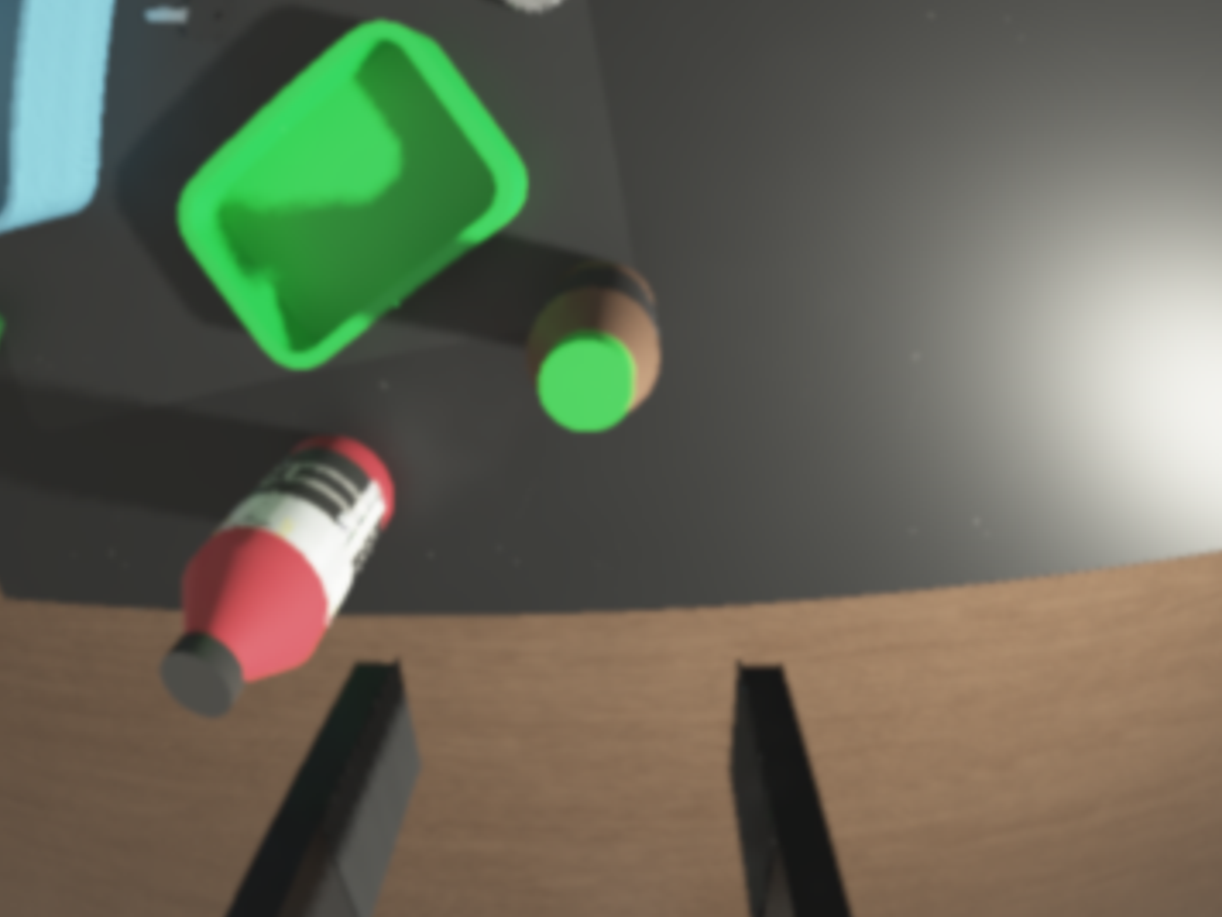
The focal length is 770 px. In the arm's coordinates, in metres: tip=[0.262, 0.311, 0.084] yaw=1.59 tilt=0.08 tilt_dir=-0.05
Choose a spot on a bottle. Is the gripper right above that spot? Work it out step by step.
Bottle: at (592, 355)
Going straight down, the gripper lands at: (607, 379)
Offset right in the picture: about -0.005 m
Offset up in the picture: about 0.008 m
Picture right, in the arm's axes = (cos(yaw), sin(yaw)) = (cos(1.59), sin(1.59)) = (-0.019, 1.000)
Picture up, in the arm's axes = (-sin(yaw), cos(yaw)) = (-1.000, -0.019)
Move = offset right * picture right + offset up * picture up = -0.005 * (-0.019, 1.000) + 0.008 * (-1.000, -0.019) = (-0.008, -0.005) m
Target = tip + move = (0.262, 0.311) + (-0.008, -0.005) = (0.254, 0.306) m
Distance to move = sqrt((-0.008)^2 + (-0.005)^2) = 0.009 m
Lined up (within 0.02 m)? 0.009 < 0.02, so yes
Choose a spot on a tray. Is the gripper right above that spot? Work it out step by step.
Tray: at (348, 194)
Going straight down, the gripper lands at: (607, 379)
Offset right in the picture: about -0.119 m
Offset up in the picture: about 0.057 m
Picture right, in the arm's axes = (cos(yaw), sin(yaw)) = (cos(1.59), sin(1.59)) = (-0.019, 1.000)
Picture up, in the arm's axes = (-sin(yaw), cos(yaw)) = (-1.000, -0.019)
Move = offset right * picture right + offset up * picture up = -0.119 * (-0.019, 1.000) + 0.057 * (-1.000, -0.019) = (-0.055, -0.120) m
Target = tip + move = (0.262, 0.311) + (-0.055, -0.120) = (0.207, 0.191) m
Distance to move = sqrt((-0.055)^2 + (-0.120)^2) = 0.132 m
Lined up (within 0.02 m)? 0.132 >= 0.02, so no
